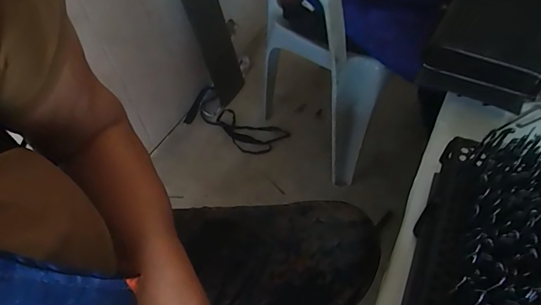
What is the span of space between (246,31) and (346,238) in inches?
50.76

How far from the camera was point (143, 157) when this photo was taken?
0.326 meters

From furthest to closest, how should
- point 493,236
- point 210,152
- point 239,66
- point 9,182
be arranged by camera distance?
point 239,66 → point 210,152 → point 493,236 → point 9,182

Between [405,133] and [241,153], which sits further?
[241,153]

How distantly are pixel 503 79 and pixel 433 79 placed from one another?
0.089 meters

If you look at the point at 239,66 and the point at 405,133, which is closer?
the point at 405,133

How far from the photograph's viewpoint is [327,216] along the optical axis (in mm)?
430

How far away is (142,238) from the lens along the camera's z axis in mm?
280

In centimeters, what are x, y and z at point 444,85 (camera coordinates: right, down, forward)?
(25.6, -9.9, 54.9)

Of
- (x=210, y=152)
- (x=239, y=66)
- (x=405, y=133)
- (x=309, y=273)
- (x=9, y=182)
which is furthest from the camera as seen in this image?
(x=239, y=66)

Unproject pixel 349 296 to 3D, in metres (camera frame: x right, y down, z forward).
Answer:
(0.089, 0.161, 0.414)

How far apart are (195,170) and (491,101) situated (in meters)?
0.847

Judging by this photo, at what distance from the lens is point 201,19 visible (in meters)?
1.276

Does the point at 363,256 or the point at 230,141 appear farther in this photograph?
the point at 230,141

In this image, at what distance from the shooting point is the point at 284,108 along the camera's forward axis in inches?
52.47

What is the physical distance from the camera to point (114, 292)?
20.8 centimetres

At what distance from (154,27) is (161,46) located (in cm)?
6.3

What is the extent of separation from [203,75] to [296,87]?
1.260 ft

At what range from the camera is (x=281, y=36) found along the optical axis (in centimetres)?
93.9

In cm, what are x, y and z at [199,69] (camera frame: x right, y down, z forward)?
(-24.9, -29.0, 129.3)

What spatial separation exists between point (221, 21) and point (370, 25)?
671 mm

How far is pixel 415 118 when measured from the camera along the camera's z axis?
1.084m

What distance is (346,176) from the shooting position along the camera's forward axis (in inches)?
39.24
